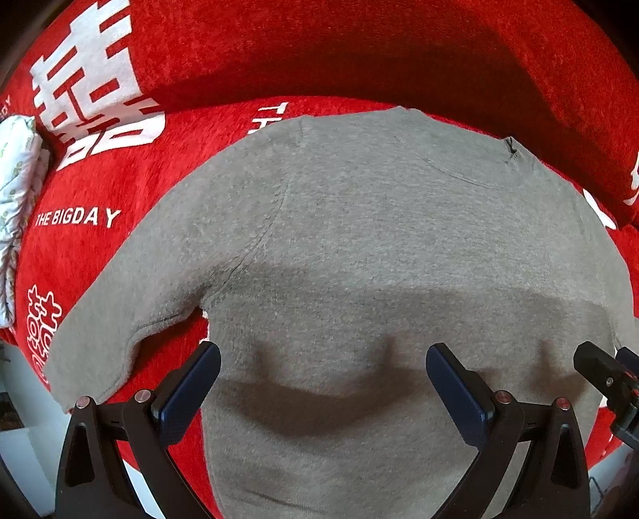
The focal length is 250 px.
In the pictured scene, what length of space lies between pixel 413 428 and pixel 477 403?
90 mm

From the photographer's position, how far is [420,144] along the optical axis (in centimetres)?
19.5

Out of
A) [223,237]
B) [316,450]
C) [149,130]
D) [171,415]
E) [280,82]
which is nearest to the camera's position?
[171,415]

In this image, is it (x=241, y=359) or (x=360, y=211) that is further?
(x=360, y=211)

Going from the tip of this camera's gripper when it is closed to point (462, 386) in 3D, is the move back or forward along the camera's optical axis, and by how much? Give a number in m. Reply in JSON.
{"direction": "back", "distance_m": 0.056}

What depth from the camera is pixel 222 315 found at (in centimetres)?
15.8

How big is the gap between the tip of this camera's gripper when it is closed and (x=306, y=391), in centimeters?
4.5

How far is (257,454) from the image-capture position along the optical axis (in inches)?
5.18

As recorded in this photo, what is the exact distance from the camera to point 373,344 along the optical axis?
150mm

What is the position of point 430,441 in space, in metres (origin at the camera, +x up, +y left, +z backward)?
(-0.116, -0.074, -0.127)

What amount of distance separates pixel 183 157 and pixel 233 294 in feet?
0.620

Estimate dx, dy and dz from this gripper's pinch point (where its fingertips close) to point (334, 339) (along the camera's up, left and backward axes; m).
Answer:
(-0.008, -0.008, -0.021)

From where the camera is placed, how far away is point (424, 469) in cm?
12.1

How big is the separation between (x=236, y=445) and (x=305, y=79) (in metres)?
0.337

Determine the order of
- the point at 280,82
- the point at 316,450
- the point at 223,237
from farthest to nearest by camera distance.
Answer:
the point at 280,82 → the point at 223,237 → the point at 316,450

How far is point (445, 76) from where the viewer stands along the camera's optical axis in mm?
158

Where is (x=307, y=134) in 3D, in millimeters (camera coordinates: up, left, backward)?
(123, 12, -196)

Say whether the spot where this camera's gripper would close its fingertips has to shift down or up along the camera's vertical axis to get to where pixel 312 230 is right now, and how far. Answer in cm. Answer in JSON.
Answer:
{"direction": "up", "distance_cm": 6.4}

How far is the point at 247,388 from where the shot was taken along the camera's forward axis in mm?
146

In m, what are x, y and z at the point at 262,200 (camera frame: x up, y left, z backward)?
(0.054, 0.044, -0.176)

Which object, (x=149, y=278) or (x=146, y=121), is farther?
(x=146, y=121)

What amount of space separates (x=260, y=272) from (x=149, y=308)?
0.093m

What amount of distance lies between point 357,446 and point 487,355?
0.111 meters

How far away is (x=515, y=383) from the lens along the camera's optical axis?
13.1 cm

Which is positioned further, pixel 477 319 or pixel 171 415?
pixel 477 319

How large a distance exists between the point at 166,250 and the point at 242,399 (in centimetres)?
13.3

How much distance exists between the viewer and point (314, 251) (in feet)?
0.545
